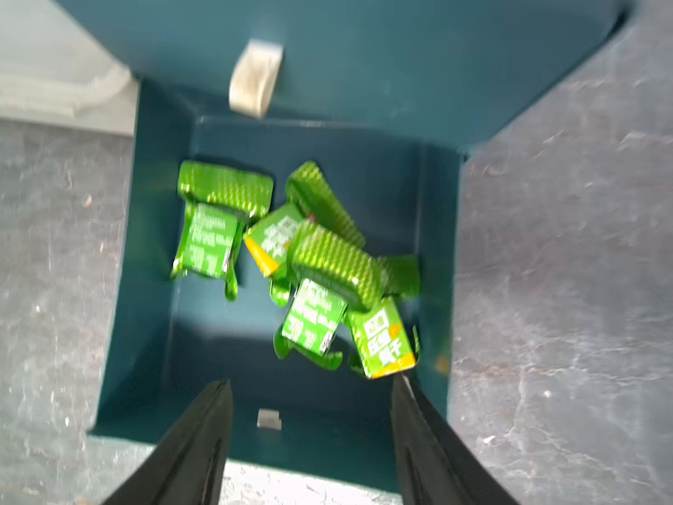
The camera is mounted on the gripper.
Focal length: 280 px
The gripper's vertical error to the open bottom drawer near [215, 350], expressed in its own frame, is 72 mm down.
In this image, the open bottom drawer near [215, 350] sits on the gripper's left.
